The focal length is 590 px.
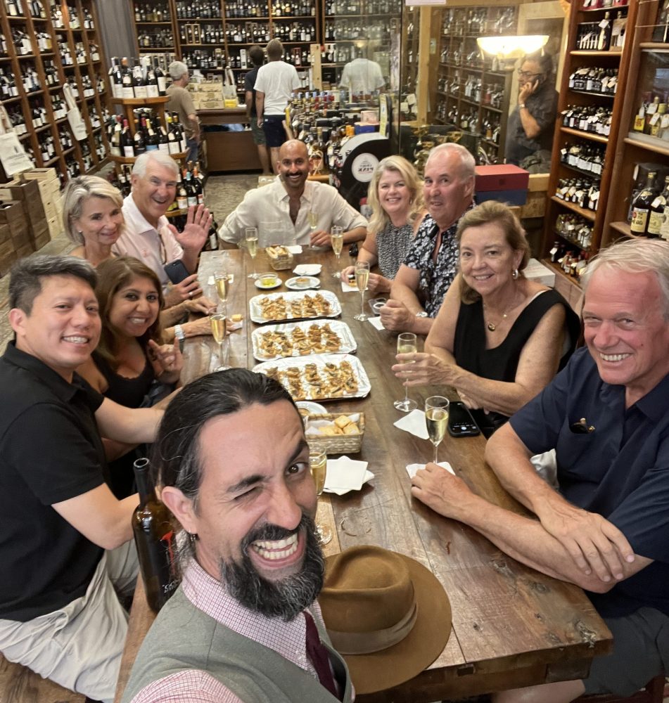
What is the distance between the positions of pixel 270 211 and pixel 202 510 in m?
3.36

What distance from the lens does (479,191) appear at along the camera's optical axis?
416cm

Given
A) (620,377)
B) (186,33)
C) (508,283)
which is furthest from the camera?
(186,33)

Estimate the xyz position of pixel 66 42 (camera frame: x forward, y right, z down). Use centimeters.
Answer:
(921, -420, -485)

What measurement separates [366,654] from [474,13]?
19.7 feet

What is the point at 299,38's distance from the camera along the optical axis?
10312 millimetres

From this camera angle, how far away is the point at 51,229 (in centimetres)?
651

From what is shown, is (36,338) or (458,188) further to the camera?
(458,188)

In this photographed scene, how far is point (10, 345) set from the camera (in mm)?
1629

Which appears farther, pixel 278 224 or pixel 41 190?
pixel 41 190

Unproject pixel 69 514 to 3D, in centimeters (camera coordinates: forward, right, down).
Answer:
(144, -65, 40)

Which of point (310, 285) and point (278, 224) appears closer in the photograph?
point (310, 285)

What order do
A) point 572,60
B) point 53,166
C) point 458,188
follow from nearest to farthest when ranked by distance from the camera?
point 458,188 < point 572,60 < point 53,166

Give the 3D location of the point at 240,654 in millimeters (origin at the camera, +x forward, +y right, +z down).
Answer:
(815, -131, 420)

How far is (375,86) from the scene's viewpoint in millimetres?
5566

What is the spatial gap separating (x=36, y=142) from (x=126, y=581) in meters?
7.07

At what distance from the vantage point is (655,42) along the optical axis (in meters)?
3.74

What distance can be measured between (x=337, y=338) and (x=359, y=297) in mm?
574

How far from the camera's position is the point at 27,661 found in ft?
4.87

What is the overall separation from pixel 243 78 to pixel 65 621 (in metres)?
10.7

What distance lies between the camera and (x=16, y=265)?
1.74 m

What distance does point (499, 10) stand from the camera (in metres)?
5.47

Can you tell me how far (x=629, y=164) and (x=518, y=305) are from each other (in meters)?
2.72
